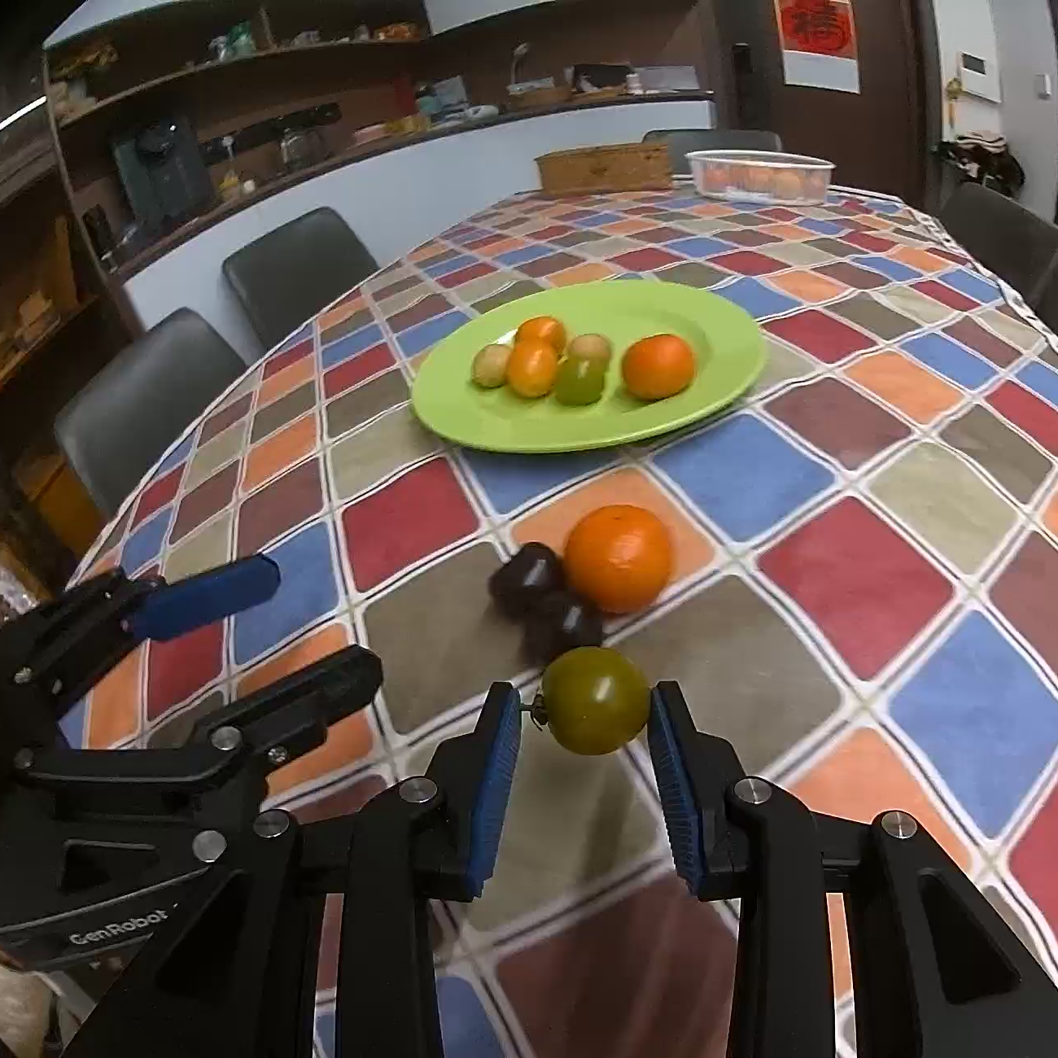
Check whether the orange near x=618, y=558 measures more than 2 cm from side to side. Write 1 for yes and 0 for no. 1
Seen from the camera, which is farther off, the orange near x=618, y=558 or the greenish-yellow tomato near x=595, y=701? The orange
